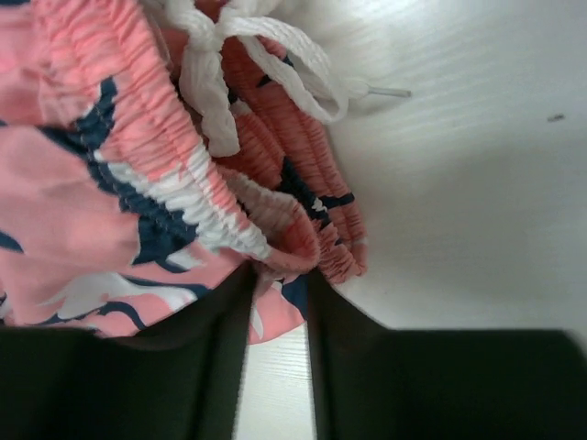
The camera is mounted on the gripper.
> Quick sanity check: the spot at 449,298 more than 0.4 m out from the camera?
no
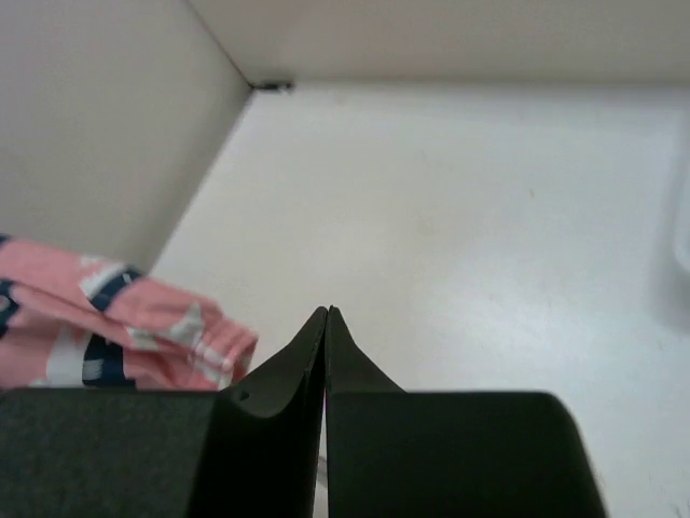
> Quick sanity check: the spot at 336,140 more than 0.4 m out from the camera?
yes
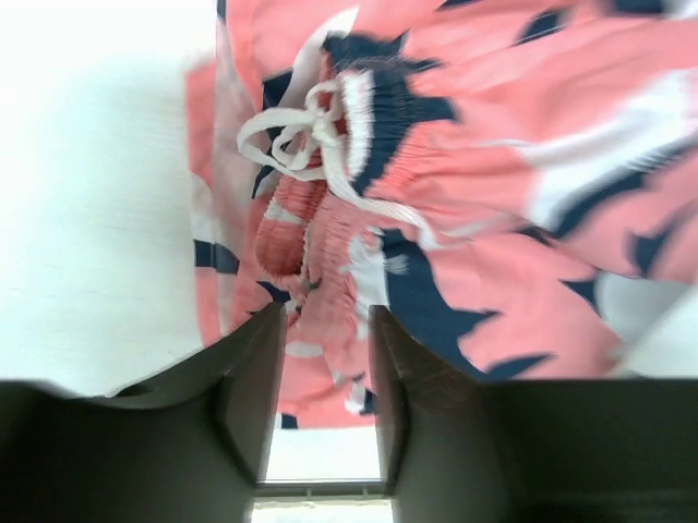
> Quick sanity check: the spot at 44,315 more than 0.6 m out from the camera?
no
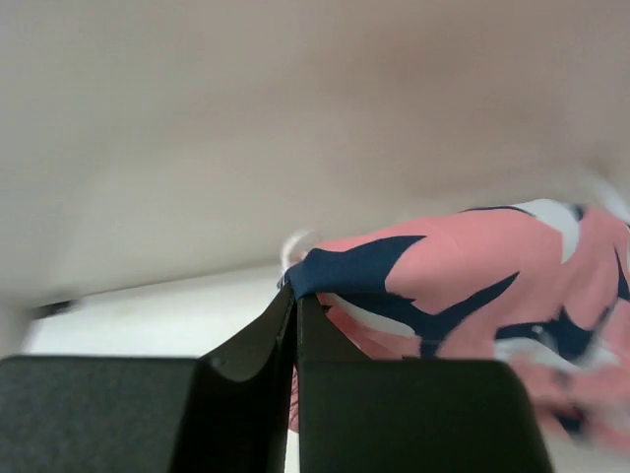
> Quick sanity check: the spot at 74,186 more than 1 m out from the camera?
no
